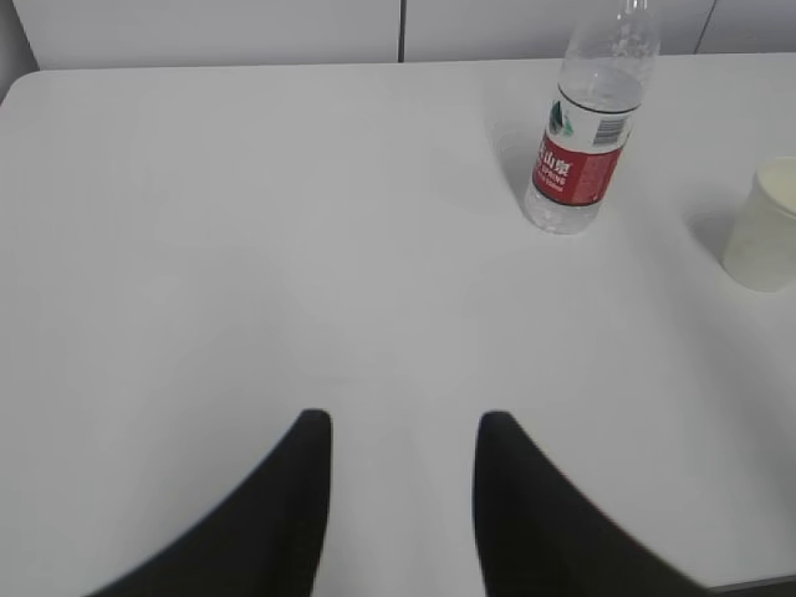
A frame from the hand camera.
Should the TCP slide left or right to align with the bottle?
right

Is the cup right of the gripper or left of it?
right

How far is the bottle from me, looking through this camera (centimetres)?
44.2 cm

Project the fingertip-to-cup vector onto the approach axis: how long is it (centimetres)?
33.0 cm

